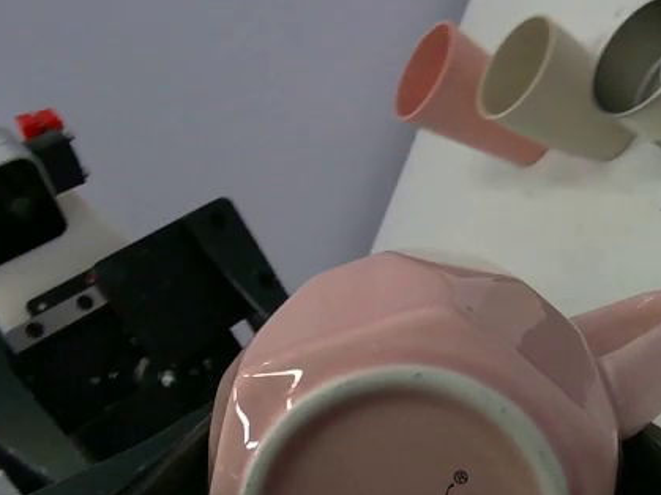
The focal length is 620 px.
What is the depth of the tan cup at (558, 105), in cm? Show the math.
Actual size ≈ 6.9 cm
Edges: (540, 143), (586, 50)
Size in pixels = √((586 − 540)² + (143 − 50)²) = 104 px
Depth = focal length × actual size ÷ size in pixels = 620 × 6.9 ÷ 104 = 41.1 cm
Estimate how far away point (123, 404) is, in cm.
23.6
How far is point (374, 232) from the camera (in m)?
0.851
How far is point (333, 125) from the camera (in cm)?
79.0
